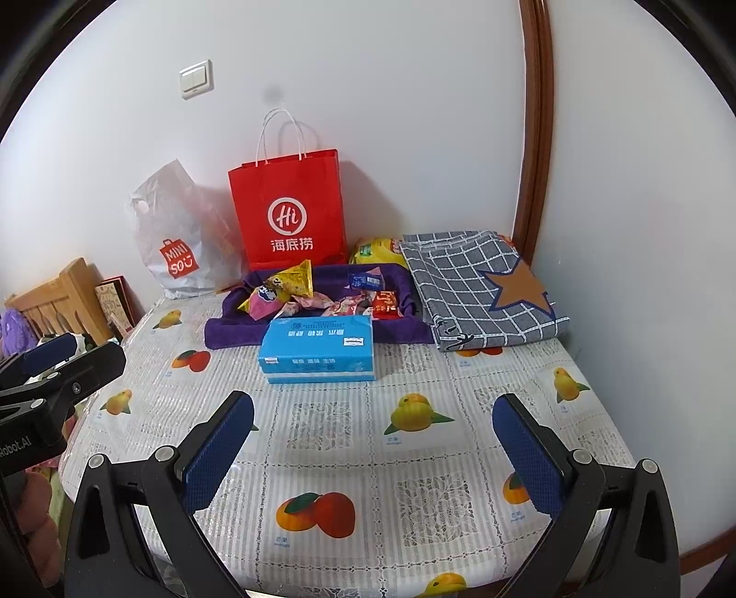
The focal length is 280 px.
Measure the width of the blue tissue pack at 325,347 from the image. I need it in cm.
roughly 9.2 cm

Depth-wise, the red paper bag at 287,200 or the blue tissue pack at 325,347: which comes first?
Going with the blue tissue pack.

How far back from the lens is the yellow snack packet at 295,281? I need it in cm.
The depth is 48.8 cm.

